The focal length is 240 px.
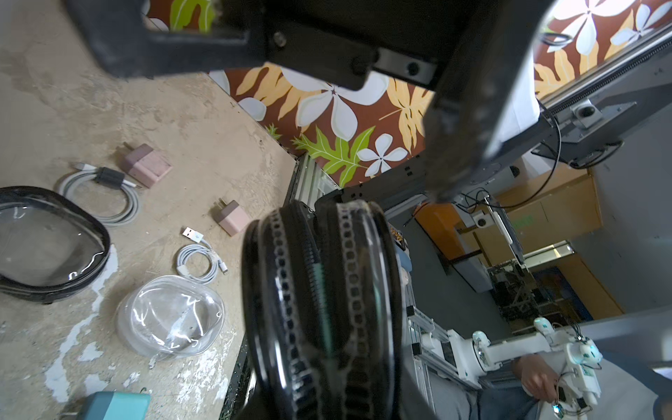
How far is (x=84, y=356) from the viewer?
0.741 feet

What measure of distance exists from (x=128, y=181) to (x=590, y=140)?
34.02 inches

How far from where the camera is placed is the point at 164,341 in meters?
0.250

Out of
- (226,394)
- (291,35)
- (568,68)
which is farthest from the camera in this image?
(568,68)

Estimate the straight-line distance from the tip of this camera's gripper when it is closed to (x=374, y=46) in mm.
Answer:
119

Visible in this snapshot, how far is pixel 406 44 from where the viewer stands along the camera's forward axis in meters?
0.106

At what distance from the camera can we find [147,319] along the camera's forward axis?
0.813ft

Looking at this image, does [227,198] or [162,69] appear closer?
[162,69]

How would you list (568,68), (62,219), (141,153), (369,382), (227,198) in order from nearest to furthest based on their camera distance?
(369,382)
(62,219)
(141,153)
(227,198)
(568,68)

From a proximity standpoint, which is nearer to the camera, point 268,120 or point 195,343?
point 195,343

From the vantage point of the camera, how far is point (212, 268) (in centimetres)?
35.5

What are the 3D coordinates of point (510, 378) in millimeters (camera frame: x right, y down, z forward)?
(608, 551, 808)

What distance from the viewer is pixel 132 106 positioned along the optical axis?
14.78 inches

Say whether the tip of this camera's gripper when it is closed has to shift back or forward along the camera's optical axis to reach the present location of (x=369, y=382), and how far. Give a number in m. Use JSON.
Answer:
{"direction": "back", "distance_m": 0.040}

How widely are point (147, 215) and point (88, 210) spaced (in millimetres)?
57

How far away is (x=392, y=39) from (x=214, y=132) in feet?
1.544

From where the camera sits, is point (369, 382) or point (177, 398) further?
point (177, 398)

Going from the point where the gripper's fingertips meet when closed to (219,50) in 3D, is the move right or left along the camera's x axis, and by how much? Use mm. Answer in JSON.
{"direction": "left", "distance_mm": 40}

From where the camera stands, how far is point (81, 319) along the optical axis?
0.771ft

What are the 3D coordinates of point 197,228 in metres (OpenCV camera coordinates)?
(-0.213, 0.030, 0.368)

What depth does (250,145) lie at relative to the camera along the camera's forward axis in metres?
0.551

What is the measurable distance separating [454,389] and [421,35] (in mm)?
992

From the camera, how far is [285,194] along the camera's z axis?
1.877 ft

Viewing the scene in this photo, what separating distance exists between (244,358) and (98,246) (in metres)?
0.225

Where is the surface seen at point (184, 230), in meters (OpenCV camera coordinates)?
(-0.223, 0.032, 0.351)

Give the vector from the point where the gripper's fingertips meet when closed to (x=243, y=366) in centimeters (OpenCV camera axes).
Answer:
(-12.9, 16.0, 23.8)

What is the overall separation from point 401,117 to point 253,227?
649 mm
